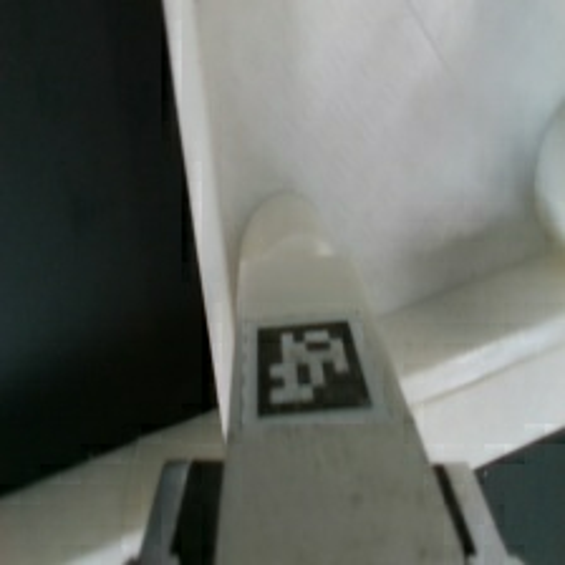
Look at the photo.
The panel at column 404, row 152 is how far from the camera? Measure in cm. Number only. 14.4
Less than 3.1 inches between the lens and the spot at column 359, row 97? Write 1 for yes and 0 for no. 0
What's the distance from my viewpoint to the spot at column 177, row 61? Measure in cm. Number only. 9.9
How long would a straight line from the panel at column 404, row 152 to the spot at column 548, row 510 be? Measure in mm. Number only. 138
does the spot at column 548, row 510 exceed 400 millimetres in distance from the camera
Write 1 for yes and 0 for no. 0
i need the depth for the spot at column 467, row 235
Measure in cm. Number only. 15.5
